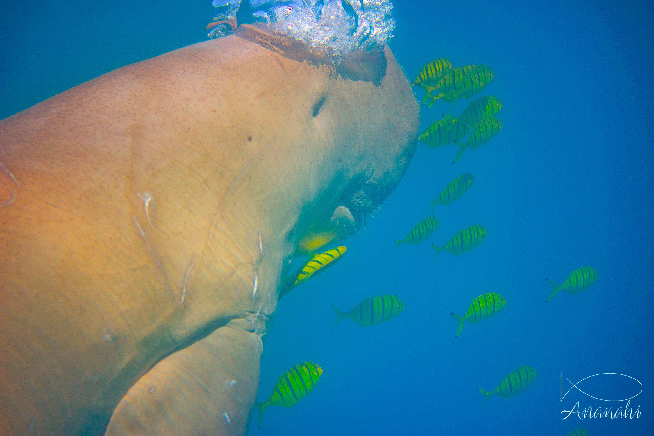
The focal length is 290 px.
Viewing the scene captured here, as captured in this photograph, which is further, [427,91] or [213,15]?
[213,15]

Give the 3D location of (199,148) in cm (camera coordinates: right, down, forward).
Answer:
(-60, -33, 138)

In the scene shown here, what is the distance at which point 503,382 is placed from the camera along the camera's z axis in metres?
5.75

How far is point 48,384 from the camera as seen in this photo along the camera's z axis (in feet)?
2.81

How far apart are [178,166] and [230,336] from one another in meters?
0.84

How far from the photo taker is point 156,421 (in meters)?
1.15

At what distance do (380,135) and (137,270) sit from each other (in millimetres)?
2325

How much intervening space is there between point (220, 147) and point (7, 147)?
2.42 feet

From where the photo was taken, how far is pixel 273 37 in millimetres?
2314

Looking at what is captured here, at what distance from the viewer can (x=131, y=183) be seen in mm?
1153

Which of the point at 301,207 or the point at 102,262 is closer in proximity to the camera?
the point at 102,262

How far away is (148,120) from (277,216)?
0.77 meters

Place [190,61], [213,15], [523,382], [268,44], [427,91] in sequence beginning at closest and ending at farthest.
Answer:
[190,61]
[268,44]
[427,91]
[523,382]
[213,15]

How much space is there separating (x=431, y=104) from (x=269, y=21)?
234 centimetres

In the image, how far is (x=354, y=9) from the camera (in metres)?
3.48

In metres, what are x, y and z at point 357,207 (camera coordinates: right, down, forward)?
(0.34, -0.12, 3.28)

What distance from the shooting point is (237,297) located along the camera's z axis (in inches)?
57.7

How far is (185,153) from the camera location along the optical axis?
4.37 feet

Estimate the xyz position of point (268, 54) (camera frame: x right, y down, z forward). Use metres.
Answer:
(-0.39, -1.07, 1.93)

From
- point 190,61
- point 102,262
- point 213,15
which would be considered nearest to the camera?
point 102,262

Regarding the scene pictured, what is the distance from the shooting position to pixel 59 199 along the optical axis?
3.28 ft

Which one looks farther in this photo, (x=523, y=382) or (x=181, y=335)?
(x=523, y=382)

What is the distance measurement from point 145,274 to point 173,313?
204 millimetres
